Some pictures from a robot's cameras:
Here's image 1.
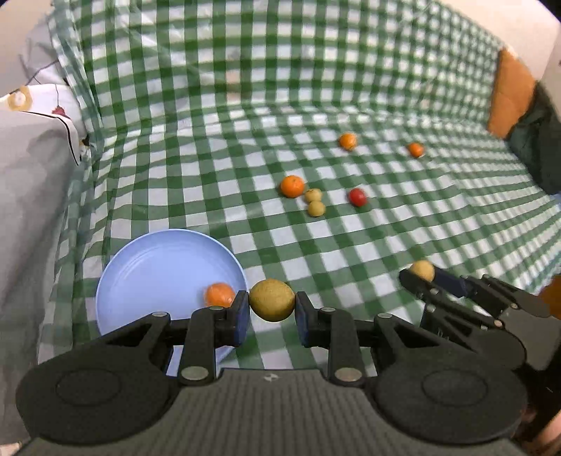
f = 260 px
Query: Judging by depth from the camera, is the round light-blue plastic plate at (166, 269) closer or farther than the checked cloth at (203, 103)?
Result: closer
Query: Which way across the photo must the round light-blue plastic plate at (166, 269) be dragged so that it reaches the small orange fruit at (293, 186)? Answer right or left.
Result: right
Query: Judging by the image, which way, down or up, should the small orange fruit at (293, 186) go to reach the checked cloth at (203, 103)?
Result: up
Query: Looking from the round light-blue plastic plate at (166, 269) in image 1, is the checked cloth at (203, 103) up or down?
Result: up
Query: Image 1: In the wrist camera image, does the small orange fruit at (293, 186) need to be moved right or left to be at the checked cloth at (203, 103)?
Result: left
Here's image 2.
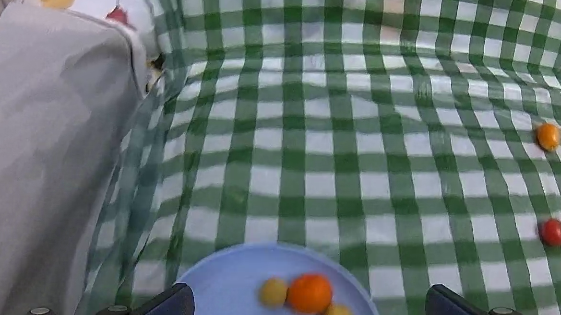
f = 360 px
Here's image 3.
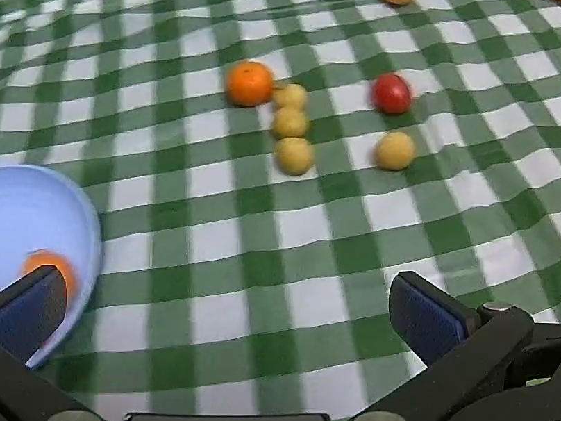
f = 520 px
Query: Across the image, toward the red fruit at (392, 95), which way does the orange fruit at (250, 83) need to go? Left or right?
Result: right
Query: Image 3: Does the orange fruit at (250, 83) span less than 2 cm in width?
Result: no
